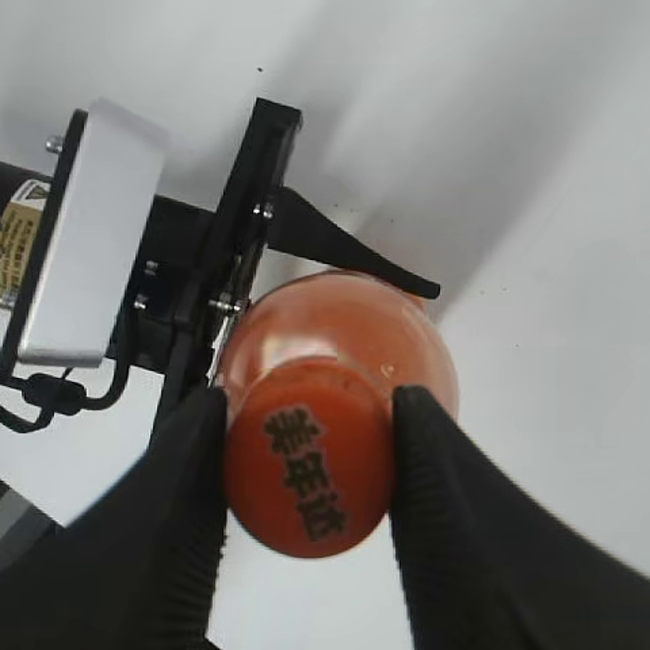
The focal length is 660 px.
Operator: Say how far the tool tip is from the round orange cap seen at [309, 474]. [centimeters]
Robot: Looks like 1.6 cm.
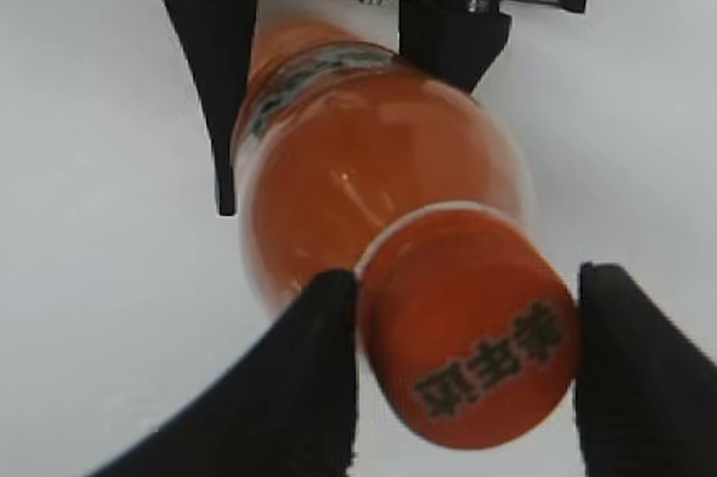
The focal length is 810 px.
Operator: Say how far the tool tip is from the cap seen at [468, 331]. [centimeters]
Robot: Looks like 1.4 cm.
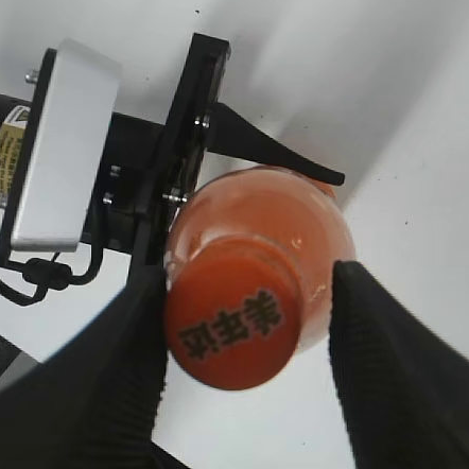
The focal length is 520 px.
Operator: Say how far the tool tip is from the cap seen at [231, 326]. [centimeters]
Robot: Looks like 1.7 cm.
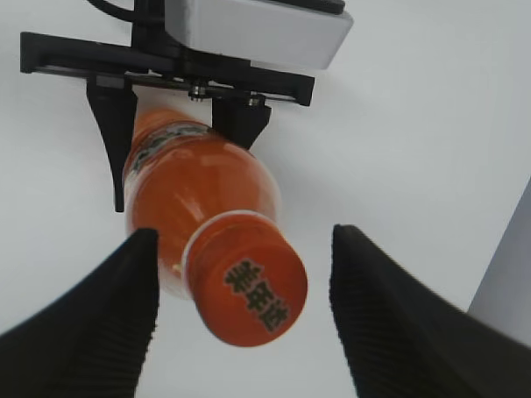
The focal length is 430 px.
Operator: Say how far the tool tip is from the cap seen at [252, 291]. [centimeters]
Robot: Looks like 1.6 cm.
